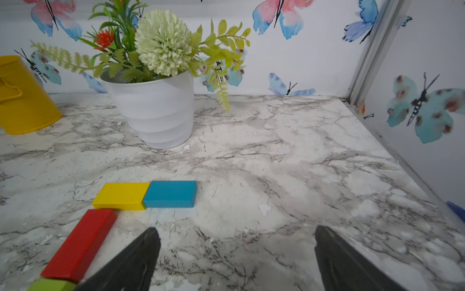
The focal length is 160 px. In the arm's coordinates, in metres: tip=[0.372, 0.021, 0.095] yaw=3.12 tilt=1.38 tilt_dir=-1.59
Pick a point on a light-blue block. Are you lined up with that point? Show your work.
Light-blue block: pixel (168, 194)
Going straight down, the gripper lands at: (234, 286)
Gap right in the picture ~ -0.082 m
Gap up in the picture ~ 0.079 m
Picture right, in the arm's axes = (cos(yaw), sin(yaw)) = (cos(3.12), sin(3.12)) = (-1.000, 0.022)
Picture up, in the arm's axes = (-sin(yaw), cos(yaw)) = (-0.022, -1.000)
Move = gap right * picture right + gap up * picture up = -0.082 * (-1.000, 0.022) + 0.079 * (-0.022, -1.000) = (0.080, -0.081) m
Target = tip + move = (0.372, 0.021) + (0.080, -0.081) = (0.452, -0.060) m
Distance to move = sqrt(0.080**2 + (-0.081)**2) = 0.114 m
Lined up (within 0.02 m)? 0.114 >= 0.02, so no
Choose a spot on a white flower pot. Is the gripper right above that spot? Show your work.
White flower pot: pixel (155, 104)
Going straight down, the gripper lands at: (234, 286)
Gap right in the picture ~ -0.107 m
Gap up in the picture ~ 0.158 m
Picture right, in the arm's axes = (cos(yaw), sin(yaw)) = (cos(3.12), sin(3.12)) = (-1.000, 0.022)
Picture up, in the arm's axes = (-sin(yaw), cos(yaw)) = (-0.022, -1.000)
Move = gap right * picture right + gap up * picture up = -0.107 * (-1.000, 0.022) + 0.158 * (-0.022, -1.000) = (0.104, -0.160) m
Target = tip + move = (0.372, 0.021) + (0.104, -0.160) = (0.476, -0.139) m
Distance to move = sqrt(0.104**2 + (-0.160)**2) = 0.191 m
Lined up (within 0.02 m)? 0.191 >= 0.02, so no
